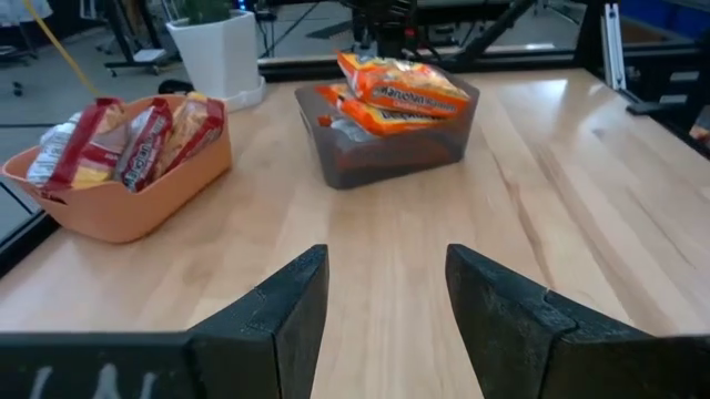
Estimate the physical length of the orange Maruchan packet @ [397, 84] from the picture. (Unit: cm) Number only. 13.4
